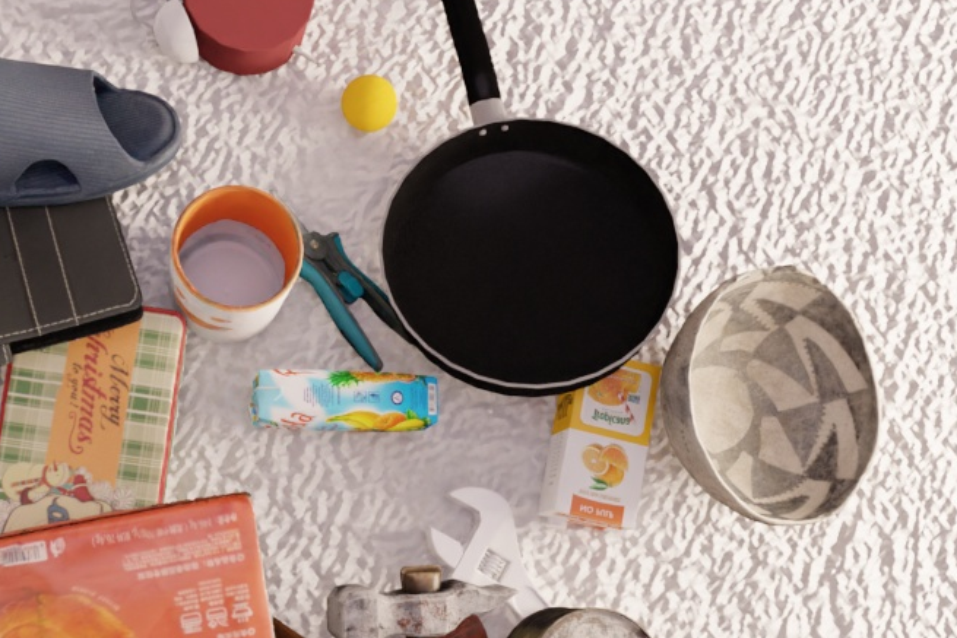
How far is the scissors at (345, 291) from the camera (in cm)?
93.5
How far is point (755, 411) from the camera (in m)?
0.893
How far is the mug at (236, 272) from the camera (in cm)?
88.1
